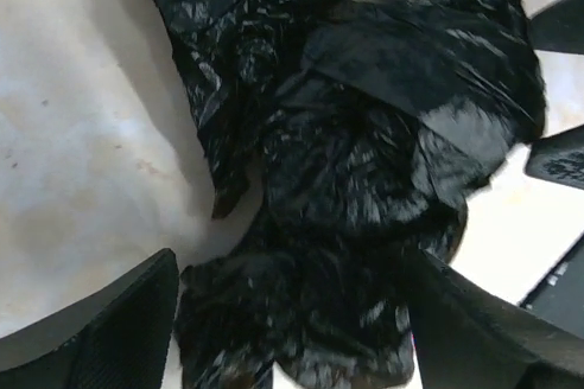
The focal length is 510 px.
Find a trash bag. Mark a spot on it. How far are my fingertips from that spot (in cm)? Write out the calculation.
Where the fingertips would meet: at (292, 263), depth ≈ 14.9 cm
Trash bag: at (362, 87), depth ≈ 13.2 cm
Forward = object depth − fingertip depth = 13.2 − 14.9 = -1.7 cm
Right of the fingertips ≈ 1.8 cm
Down from the fingertips ≈ -4.8 cm
Distance = √(forward² + right² + down²) = √((-1.7)² + 1.8² + (-4.8)²) = 5.4 cm
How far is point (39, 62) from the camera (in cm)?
13.3
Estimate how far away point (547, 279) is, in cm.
27.8
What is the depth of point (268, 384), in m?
0.152
